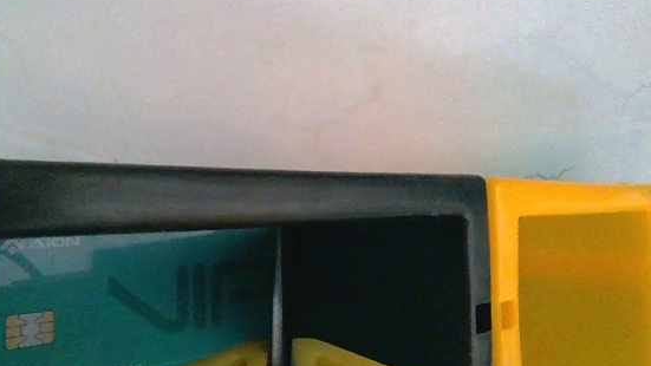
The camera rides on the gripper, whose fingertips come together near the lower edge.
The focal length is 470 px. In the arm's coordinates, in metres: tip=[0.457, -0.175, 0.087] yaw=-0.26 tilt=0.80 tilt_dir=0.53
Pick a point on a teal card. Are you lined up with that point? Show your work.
Teal card: at (131, 338)
Where the gripper would land if it went straight down: (179, 323)
Error right in the picture ~ -0.014 m
Error up in the picture ~ -0.003 m
Picture right, in the arm's axes = (cos(yaw), sin(yaw)) = (cos(-0.26), sin(-0.26)) = (0.966, -0.257)
Picture up, in the arm's axes = (-sin(yaw), cos(yaw)) = (0.257, 0.966)
Move = error right * picture right + error up * picture up = -0.014 * (0.966, -0.257) + (-0.003) * (0.257, 0.966) = (-0.014, 0.001) m
Goal = tip + move = (0.457, -0.175) + (-0.014, 0.001) = (0.443, -0.174) m
Length of the move = sqrt((-0.014)**2 + 0.001**2) = 0.014 m
Lined up (within 0.02 m)? 0.014 < 0.02, so yes
